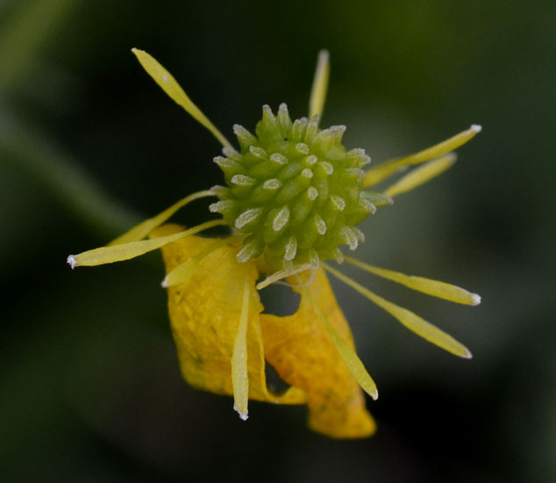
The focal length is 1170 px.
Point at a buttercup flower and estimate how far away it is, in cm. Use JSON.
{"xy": [292, 249], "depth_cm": 3.7}
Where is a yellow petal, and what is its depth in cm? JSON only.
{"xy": [216, 318], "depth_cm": 3.7}
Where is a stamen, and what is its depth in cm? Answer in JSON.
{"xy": [134, 248], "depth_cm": 3.5}
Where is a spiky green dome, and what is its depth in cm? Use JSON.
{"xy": [293, 191], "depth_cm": 3.8}
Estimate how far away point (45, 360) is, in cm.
5.0
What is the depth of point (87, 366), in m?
0.050
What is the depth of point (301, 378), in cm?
3.9
